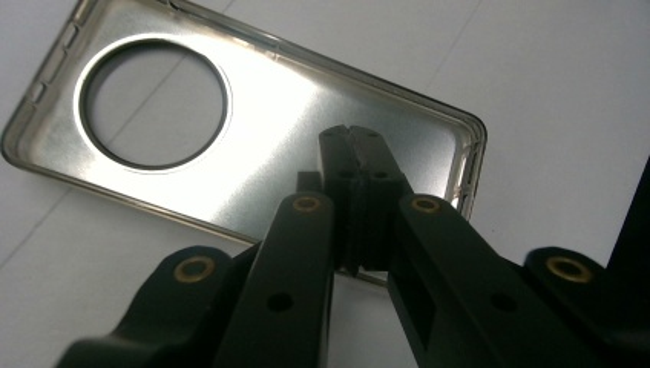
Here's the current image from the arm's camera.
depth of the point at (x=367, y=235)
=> about 3.5 in
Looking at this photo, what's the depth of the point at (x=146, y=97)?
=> about 5.2 in
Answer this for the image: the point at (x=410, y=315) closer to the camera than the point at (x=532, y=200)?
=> yep
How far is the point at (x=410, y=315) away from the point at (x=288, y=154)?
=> about 3.2 in
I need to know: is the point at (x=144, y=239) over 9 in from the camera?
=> nope
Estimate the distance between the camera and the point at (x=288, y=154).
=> about 5.4 in
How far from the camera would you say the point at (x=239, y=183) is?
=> about 5.2 in
